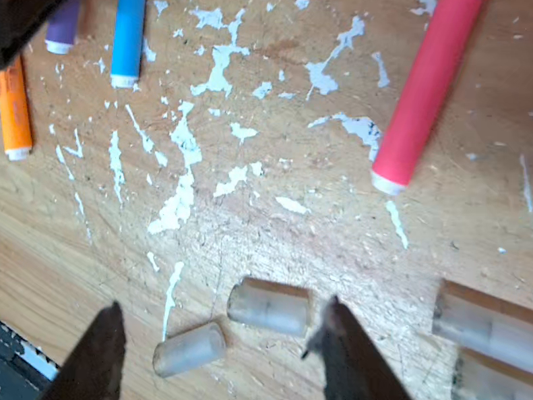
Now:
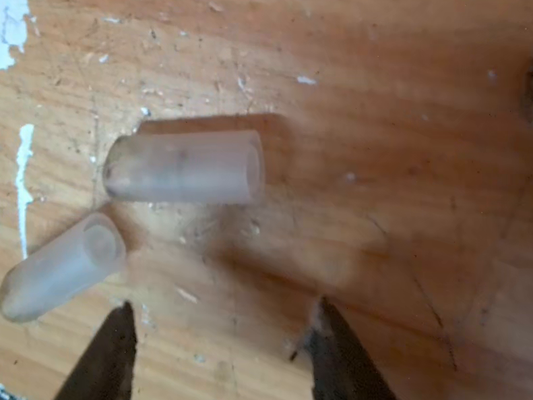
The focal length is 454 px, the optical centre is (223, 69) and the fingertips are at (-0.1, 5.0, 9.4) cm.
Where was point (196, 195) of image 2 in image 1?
[273, 327]
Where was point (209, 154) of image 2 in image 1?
[282, 306]
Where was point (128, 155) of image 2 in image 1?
[238, 296]
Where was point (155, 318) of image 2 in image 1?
[236, 391]
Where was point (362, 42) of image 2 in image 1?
[363, 267]
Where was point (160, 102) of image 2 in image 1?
[257, 269]
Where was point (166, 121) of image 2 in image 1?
[259, 281]
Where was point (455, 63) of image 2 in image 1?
[405, 289]
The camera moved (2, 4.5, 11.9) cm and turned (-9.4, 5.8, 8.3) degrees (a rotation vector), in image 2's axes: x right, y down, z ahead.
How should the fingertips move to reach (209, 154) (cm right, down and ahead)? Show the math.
In image 1: (282, 306)
Lens distortion: small, but non-square pixels can throw off triangulation
Depth ≈ 10.2 cm
Right of the camera = (x - centre x) * depth / focal length = (209 - 223) * 10.2 / 454 = -0.3 cm
Down from the camera = (y - centre y) * depth / focal length = (154 - 69) * 10.2 / 454 = 1.9 cm
From the fingertips = (right, down, depth) - fingertips = (-0.3, 1.9, 10.2) - (-0.1, 5.0, 9.4) = (-0.2, -3.1, 0.8) cm
Would the fingertips close on that exact spot? no
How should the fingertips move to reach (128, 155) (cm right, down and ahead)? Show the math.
In image 1: (238, 296)
Lens distortion: small
Corrected for the turn = (238, 296) rotated by (9.4, -5.8, -8.3) degrees = (218, 208)
Parallax in x = 218 - 128 = 90 px
Pixels from centre = 218 - 223 = -5 px
Depth = (focal length * move right - pixels from centre * move ahead) / parallax = (454 * 2 - (-5) * 11.9) / 90 = (908 - (-59.5)) / 90 = 967.5 / 90 = 10.8 cm
Right of the camera ≈ -2.3 cm
Down from the camera ≈ 1.9 cm
From the fingertips = (right, down, depth) - fingertips = (-2.3, 1.9, 10.8) - (-0.1, 5.0, 9.4) = (-2.2, -3.1, 1.4) cm
Would the fingertips close on that exact spot? no
